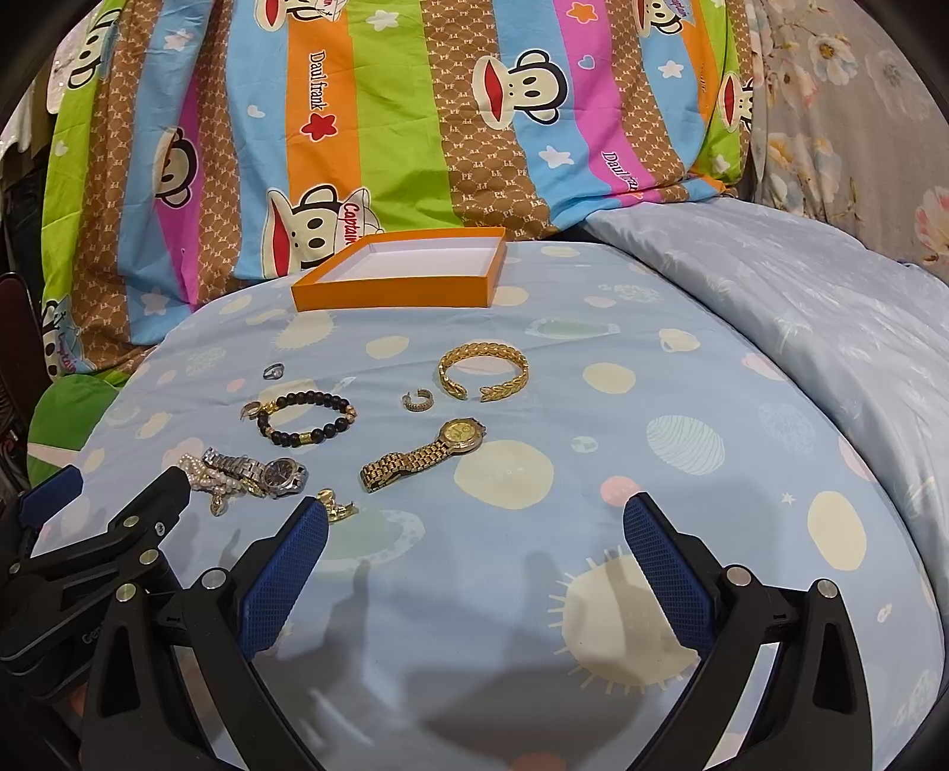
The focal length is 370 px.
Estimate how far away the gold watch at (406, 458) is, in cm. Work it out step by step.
Physical span ≈ 7.1 cm
Edge pixels: (361, 477), (484, 427)
Apparent span = √((484 - 361)² + (477 - 427)²) = 133 px
Distance = focal length · physical span / apparent span = 370 · 7.1 / 133 = 19.8 cm
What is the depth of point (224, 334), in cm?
34.5
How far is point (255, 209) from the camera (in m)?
0.499
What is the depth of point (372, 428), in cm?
21.2
